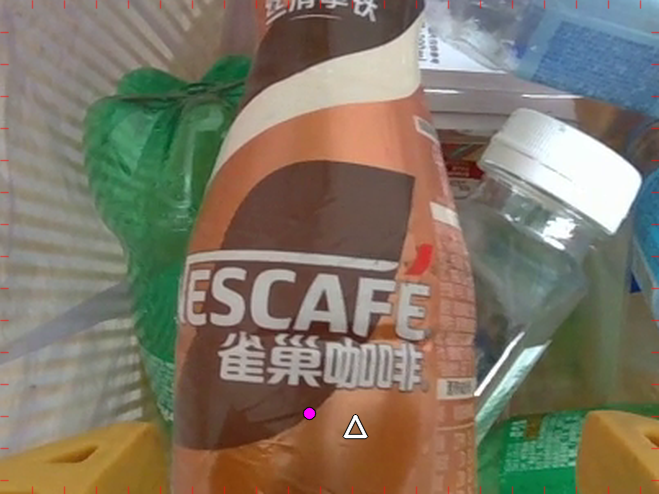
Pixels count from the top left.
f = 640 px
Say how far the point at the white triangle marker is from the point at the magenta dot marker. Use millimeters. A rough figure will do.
Roughly 7 millimeters.
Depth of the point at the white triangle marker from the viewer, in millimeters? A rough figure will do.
Roughly 93 millimeters.
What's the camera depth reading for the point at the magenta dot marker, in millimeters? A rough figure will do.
Roughly 93 millimeters.
